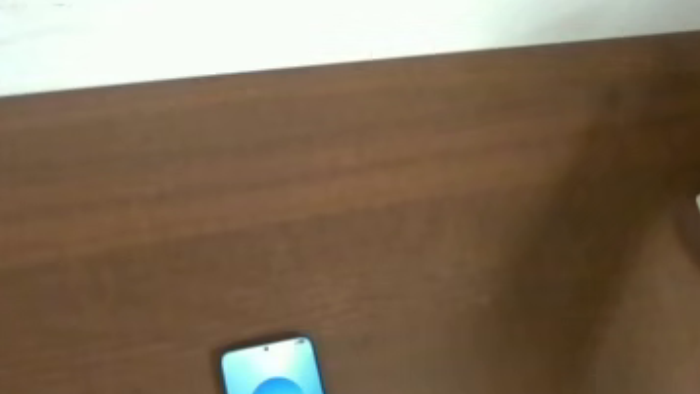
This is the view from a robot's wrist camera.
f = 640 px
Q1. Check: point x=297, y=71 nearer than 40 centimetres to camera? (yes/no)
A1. No

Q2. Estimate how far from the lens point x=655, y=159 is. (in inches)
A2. 26.7 inches

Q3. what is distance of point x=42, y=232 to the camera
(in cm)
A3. 48.8 centimetres

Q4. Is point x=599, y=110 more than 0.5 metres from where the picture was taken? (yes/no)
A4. Yes

